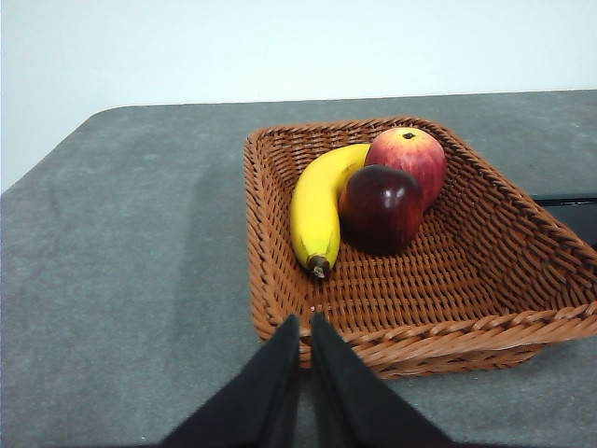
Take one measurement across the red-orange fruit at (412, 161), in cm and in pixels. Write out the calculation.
Real span ≈ 6.8 cm
Opposite edges: (379, 135), (442, 185)
Span in the image = sqrt((442 - 379)^2 + (185 - 135)^2) = 80 px
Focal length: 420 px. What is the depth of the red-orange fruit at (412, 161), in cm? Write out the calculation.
Distance = focal length * real span / span in the image = 420 * 6.8 / 80 = 35.7 cm
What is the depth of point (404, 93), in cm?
71.9
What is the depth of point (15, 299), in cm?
30.8
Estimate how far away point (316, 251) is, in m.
0.279
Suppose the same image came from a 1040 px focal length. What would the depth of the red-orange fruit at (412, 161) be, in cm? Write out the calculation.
Distance = focal length * real span / span in the image = 1040 * 6.8 / 80 = 88.4 cm
